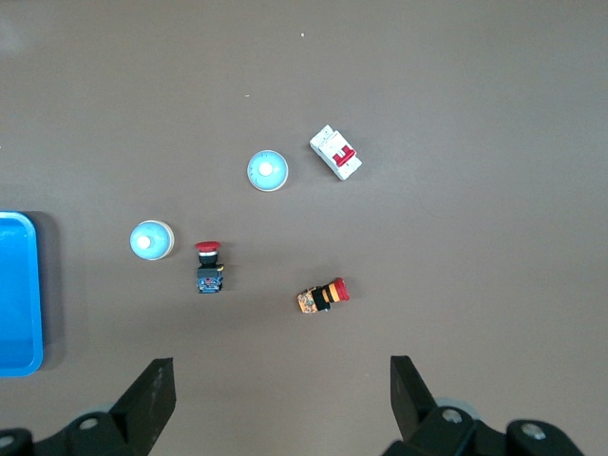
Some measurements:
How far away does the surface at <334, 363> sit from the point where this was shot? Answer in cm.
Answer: I'd say 61.0 centimeters.
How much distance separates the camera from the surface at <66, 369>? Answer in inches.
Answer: It's roughly 24.0 inches from the lens.
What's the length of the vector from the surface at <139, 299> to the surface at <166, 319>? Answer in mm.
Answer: Straight line: 56 millimeters.
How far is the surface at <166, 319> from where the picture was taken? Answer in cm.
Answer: About 60.5 centimeters from the camera.
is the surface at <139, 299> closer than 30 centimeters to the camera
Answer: no
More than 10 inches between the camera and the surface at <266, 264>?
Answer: yes
